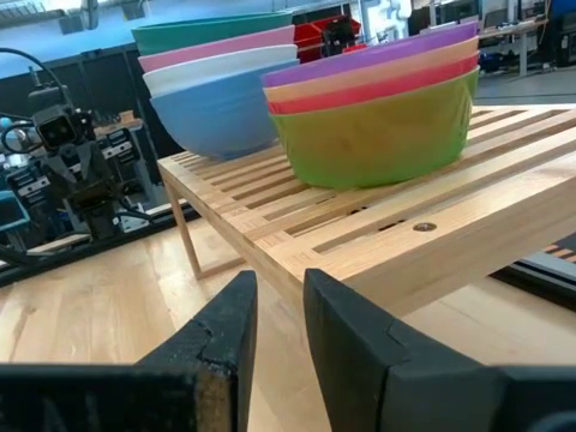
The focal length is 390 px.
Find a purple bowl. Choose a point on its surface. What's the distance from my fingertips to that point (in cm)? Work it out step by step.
Where the fingertips would meet: pixel (277, 284), depth ≈ 10.9 cm
Purple bowl: pixel (424, 42), depth ≈ 17.2 cm
Ahead = object depth - fingertip depth = 17.2 - 10.9 = 6.3 cm
Right of the fingertips ≈ 7.2 cm
Down from the fingertips ≈ -9.7 cm
Straight-line distance = √(ahead² + right² + down²) = √(6.3² + 7.2² + (-9.7)²) = 13.6 cm
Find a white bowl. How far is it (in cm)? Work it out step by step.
Position in the image: (189, 73)
Edges: (147, 85), (294, 45)
Apparent size = √((294 - 147)² + (85 - 45)²) = 152 px
True size ≈ 13.6 cm
Distance = focal length · true size / apparent size = 390 · 13.6 / 152 = 34.9 cm
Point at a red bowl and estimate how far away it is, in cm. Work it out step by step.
Position in the image: (405, 83)
Edges: (271, 112), (476, 65)
Apparent size = √((476 - 271)² + (112 - 65)²) = 210 px
True size ≈ 10.4 cm
Distance = focal length · true size / apparent size = 390 · 10.4 / 210 = 19.3 cm
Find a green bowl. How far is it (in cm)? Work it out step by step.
Position in the image: (373, 143)
Edges: (289, 159), (469, 117)
Apparent size = √((469 - 289)² + (159 - 117)²) = 185 px
True size ≈ 9.7 cm
Distance = focal length · true size / apparent size = 390 · 9.7 / 185 = 20.4 cm
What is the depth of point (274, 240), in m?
0.175
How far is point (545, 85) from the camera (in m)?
4.850
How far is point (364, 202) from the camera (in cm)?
19.0
